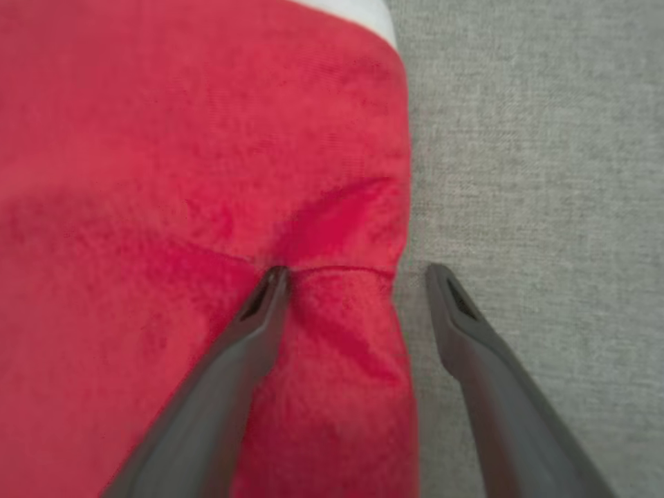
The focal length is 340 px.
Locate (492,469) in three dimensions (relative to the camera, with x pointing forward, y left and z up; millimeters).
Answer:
(62, -30, -41)

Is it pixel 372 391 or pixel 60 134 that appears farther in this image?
pixel 60 134

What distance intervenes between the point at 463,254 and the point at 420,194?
0.021m

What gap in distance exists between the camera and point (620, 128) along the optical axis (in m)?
0.094

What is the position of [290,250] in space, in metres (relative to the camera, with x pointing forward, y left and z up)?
(0.103, 0.013, 0.000)

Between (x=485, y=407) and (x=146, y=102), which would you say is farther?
(x=146, y=102)

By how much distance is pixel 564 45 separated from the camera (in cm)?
10.1

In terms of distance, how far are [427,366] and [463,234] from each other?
0.038 m

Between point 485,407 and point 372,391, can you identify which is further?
point 372,391

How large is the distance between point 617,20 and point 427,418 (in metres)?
0.134

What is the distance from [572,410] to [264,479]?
84mm

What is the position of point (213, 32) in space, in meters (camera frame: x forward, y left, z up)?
(0.114, 0.040, 0.073)

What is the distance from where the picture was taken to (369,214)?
0.095 meters

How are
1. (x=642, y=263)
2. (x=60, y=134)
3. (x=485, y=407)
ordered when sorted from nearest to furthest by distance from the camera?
(x=485, y=407)
(x=642, y=263)
(x=60, y=134)

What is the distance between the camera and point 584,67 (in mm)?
99

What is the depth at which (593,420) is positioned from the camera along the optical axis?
3.35 inches

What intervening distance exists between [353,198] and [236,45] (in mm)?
66

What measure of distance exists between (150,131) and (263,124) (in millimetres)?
39

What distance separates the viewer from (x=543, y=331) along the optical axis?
9.0 centimetres

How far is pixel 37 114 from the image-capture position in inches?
4.57

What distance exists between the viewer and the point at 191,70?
115 millimetres

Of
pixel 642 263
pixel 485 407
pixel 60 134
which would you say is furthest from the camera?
pixel 60 134

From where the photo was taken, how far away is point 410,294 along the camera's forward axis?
0.317 ft
